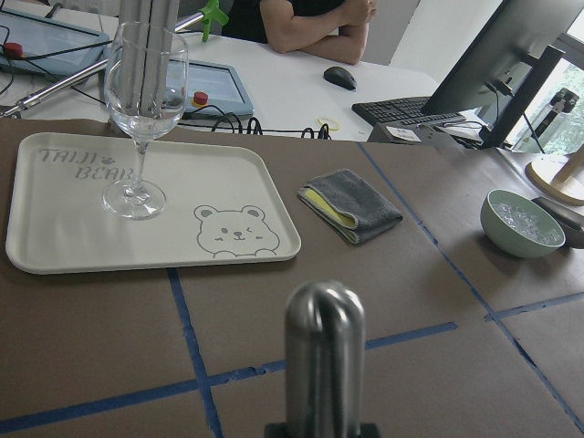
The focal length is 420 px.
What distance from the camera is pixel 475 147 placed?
118.7 cm

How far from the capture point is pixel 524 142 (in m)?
1.192

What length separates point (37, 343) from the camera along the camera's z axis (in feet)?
1.130

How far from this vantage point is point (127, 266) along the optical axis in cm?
41.7

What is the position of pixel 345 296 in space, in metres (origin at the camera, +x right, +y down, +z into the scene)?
(0.014, 0.020, 0.115)

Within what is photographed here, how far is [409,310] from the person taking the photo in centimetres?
51.3

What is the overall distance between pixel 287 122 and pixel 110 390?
30.52 inches

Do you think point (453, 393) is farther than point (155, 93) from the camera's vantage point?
Yes

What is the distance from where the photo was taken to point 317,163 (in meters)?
0.698

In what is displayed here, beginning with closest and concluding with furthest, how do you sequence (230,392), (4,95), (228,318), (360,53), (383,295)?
(230,392) → (228,318) → (383,295) → (4,95) → (360,53)

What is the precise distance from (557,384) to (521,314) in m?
0.103

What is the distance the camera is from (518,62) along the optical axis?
1053mm

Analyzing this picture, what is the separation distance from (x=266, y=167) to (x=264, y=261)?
202 mm

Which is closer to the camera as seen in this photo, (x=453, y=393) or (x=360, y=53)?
(x=453, y=393)

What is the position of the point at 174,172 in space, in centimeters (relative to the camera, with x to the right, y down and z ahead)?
(-15.5, -6.5, 56.1)

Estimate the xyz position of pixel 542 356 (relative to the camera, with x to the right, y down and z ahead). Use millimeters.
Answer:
(313, 169, 530)

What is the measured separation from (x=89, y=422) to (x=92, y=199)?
25.0 centimetres

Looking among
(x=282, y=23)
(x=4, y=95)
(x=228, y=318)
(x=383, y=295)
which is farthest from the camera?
(x=282, y=23)

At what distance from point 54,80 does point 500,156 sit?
3.177 feet

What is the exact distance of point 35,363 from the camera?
1.091 feet

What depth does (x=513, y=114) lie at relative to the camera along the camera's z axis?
104.3cm

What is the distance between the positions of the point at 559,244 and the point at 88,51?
37.98 inches

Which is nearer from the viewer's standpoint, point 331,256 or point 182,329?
point 182,329
